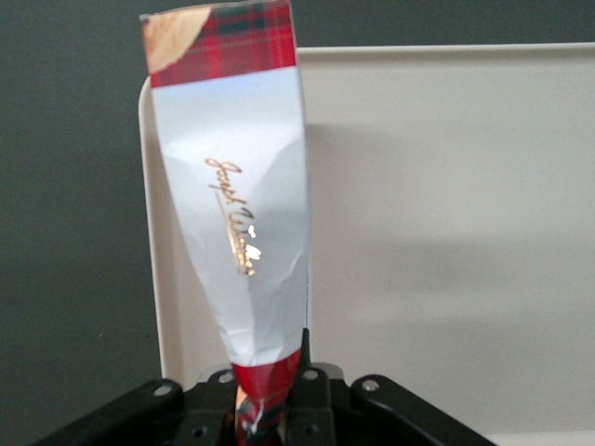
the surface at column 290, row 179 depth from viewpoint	9cm
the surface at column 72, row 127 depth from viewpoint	22cm
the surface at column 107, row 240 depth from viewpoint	23cm
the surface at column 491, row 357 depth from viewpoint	24cm
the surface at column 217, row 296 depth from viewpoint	9cm
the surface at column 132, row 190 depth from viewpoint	23cm
